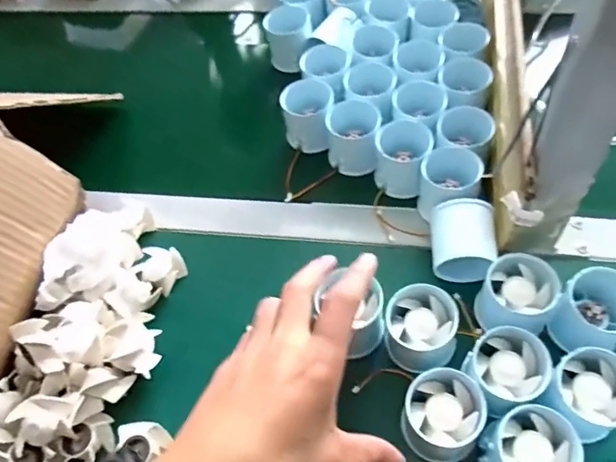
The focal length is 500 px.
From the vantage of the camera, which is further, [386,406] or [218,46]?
[218,46]

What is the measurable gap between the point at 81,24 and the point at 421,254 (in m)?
0.678

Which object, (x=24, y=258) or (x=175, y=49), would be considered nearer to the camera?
(x=24, y=258)

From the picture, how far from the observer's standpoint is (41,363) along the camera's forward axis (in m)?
0.376

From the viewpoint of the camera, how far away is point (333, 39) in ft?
1.801

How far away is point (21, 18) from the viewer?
3.046 ft

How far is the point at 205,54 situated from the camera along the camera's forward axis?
85.6 cm

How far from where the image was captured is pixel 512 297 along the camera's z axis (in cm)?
36.2

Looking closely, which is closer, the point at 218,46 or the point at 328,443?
the point at 328,443

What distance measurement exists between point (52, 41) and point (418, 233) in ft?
2.984

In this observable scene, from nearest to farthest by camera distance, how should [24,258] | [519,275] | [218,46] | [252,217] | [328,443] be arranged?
[328,443], [519,275], [24,258], [252,217], [218,46]

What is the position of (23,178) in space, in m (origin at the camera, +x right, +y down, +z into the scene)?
(-0.227, -0.041, 0.422)

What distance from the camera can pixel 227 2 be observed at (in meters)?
0.725

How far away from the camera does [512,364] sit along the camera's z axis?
33.5 centimetres

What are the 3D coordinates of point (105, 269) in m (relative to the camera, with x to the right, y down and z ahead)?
(-0.177, 0.035, 0.455)

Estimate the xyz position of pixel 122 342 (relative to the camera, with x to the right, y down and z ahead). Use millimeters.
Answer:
(-143, 87, 399)

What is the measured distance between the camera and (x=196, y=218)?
49.4cm

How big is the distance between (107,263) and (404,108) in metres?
0.315

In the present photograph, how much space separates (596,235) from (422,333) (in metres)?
0.192

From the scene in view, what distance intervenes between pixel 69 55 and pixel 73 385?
2.957ft

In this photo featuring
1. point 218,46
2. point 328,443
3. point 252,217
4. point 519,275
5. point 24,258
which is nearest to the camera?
point 328,443

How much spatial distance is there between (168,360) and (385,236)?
21.3cm

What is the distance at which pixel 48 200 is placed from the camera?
44.2 centimetres
